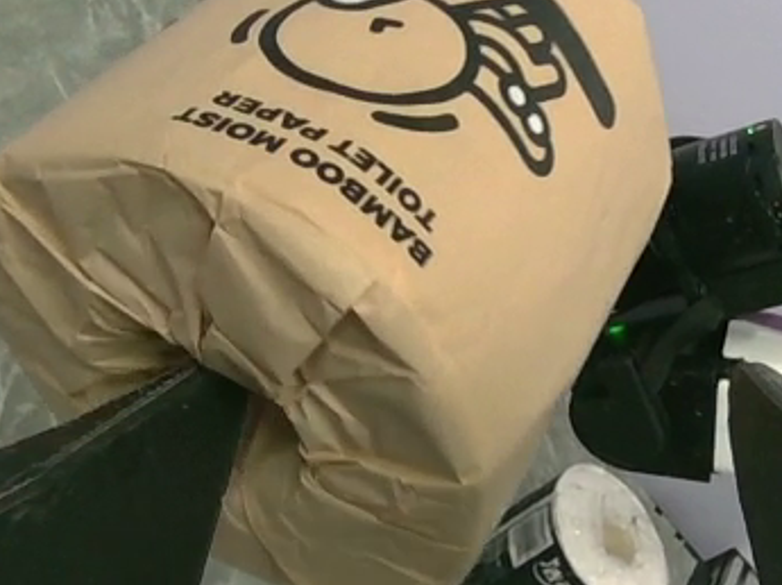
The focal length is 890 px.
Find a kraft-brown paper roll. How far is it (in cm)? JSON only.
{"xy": [370, 187], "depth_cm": 11.8}
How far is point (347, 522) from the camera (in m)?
0.141
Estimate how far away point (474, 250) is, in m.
0.127
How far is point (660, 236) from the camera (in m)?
0.356
